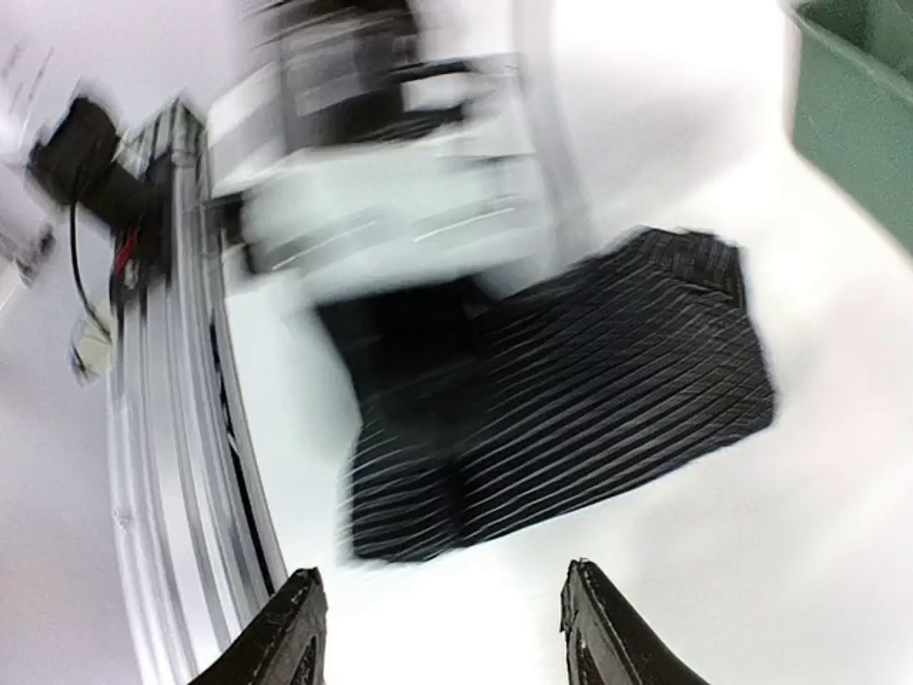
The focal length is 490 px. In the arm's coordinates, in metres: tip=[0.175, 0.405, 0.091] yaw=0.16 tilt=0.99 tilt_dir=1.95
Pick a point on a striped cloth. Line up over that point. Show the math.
Striped cloth: at (619, 370)
Spot straight below the gripper: (523, 586)
Gap right in the image ≈ 0.049 m
Gap up in the image ≈ 0.085 m
Image right, in the arm's axes = (cos(yaw), sin(yaw)) = (cos(0.16), sin(0.16)) = (0.987, 0.159)
Image up, in the arm's axes = (-sin(yaw), cos(yaw)) = (-0.159, 0.987)
Move = gap right · image right + gap up · image up = 0.049 · (0.987, 0.159) + 0.085 · (-0.159, 0.987) = (0.035, 0.092) m
New position = tip + move = (0.175, 0.405) + (0.035, 0.092) = (0.210, 0.497) m
Distance to move = √(0.035² + 0.092²) = 0.098 m
Lined up before the move (within 0.02 m)? 0.098 ≥ 0.02, so no
